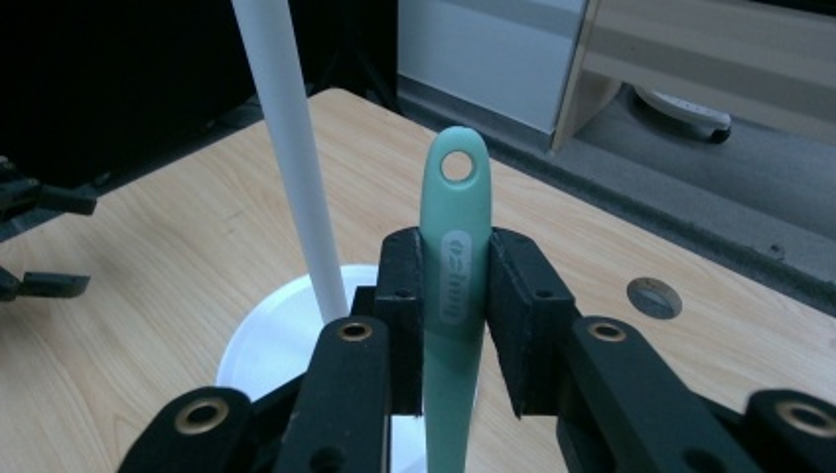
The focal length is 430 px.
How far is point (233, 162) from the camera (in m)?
0.555
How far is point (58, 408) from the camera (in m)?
0.330
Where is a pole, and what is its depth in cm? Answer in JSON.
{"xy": [292, 148], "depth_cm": 18.4}
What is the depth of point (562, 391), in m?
0.076
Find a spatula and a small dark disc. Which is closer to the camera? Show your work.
Spatula: at (454, 296), depth ≈ 10.7 cm
Small dark disc: at (653, 294), depth ≈ 40.8 cm
Depths: 10.7 < 40.8
Answer: spatula
